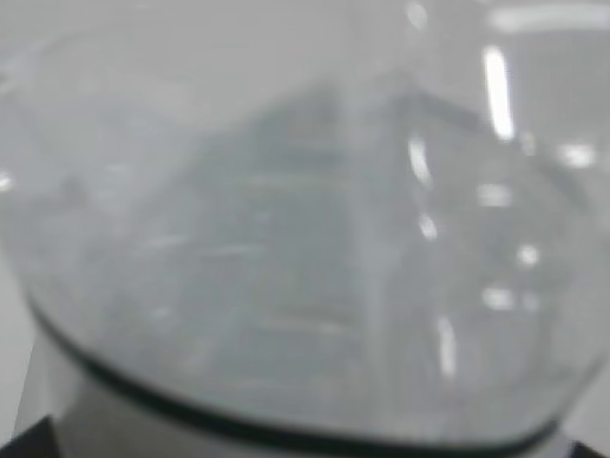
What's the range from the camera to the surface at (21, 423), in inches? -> 16.7in.
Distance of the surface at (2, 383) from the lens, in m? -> 0.406m.
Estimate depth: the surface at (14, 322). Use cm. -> 41.8cm.
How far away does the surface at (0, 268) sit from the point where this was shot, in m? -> 0.403m.
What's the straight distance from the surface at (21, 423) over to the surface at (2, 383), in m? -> 0.039m.
